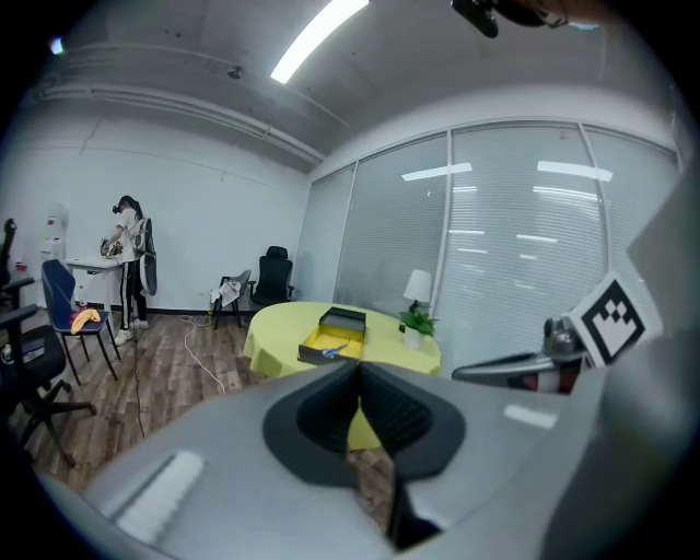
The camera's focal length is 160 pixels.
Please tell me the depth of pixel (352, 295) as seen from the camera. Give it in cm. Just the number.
163.8

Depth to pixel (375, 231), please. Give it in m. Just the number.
1.511

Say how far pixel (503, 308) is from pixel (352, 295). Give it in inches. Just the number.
49.1

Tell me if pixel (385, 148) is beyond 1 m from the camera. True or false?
True.

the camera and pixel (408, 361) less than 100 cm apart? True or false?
True.

